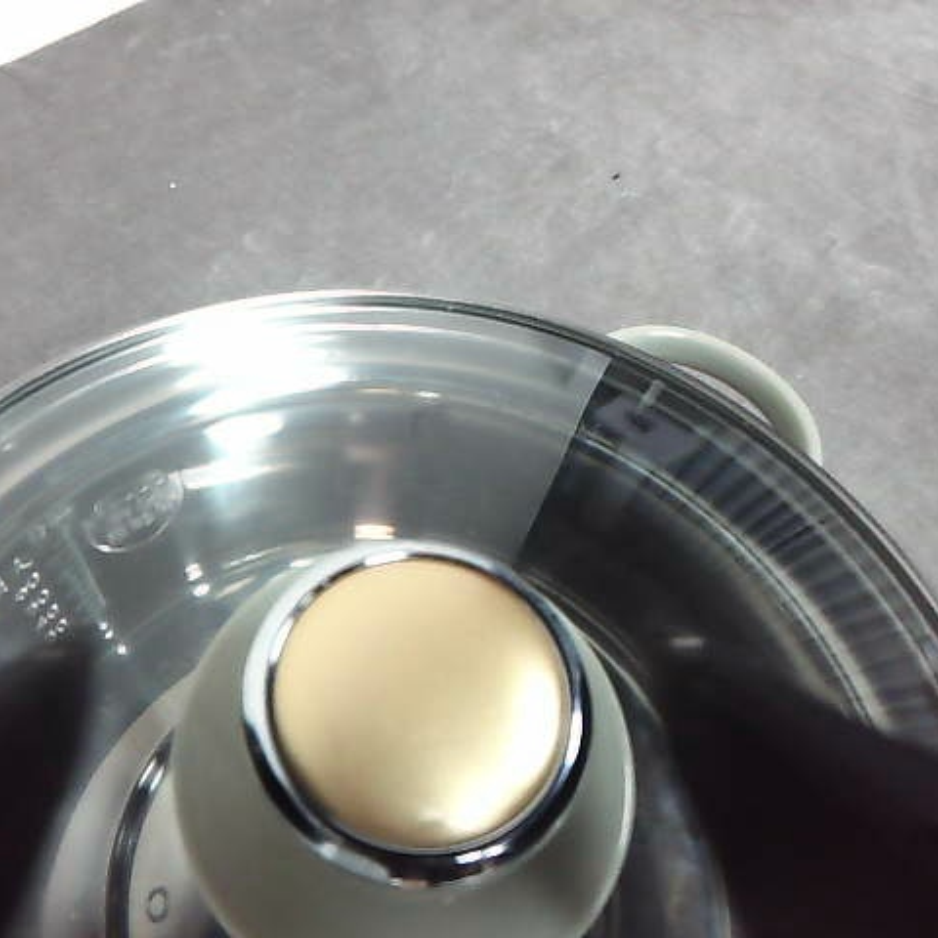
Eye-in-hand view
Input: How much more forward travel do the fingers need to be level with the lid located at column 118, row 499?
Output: 0.075 m.
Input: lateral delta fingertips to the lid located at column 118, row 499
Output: 0.058 m to the left.
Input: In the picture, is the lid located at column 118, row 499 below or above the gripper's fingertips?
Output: Above.
